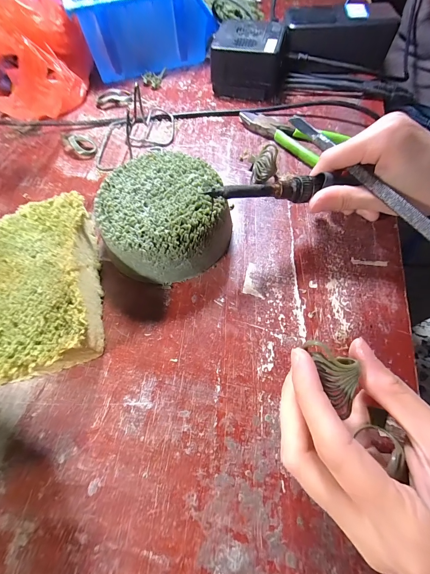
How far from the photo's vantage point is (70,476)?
0.519 ft

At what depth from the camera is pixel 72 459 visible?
6.38 inches

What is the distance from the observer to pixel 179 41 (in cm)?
32.5

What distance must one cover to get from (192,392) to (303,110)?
1.070 ft

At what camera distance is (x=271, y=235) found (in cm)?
23.0

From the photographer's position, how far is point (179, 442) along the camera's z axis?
0.163 metres

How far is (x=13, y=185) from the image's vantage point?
0.268m

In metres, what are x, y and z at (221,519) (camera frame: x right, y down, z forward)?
(0.003, 0.130, 0.147)

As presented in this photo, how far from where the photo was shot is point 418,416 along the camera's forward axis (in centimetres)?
11.8

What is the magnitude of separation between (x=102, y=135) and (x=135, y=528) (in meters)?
0.355

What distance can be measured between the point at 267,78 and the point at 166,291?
0.280m

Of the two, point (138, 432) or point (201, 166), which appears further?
point (201, 166)

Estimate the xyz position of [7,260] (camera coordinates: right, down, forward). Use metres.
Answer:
(-0.141, -0.018, 0.175)

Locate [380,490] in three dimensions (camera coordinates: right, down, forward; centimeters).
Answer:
(6.2, 7.6, 9.8)

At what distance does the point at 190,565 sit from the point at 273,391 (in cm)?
10.0

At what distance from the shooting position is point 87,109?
320mm

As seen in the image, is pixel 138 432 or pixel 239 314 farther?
pixel 239 314

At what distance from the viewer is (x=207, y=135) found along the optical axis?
29.0cm

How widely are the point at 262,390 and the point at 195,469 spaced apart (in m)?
0.061

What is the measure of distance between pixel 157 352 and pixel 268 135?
0.836 ft

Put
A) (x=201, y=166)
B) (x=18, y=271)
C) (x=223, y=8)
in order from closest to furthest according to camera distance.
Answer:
(x=18, y=271)
(x=201, y=166)
(x=223, y=8)

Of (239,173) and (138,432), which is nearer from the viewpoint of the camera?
(138,432)

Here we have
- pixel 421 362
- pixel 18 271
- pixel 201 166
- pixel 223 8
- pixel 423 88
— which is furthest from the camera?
pixel 423 88
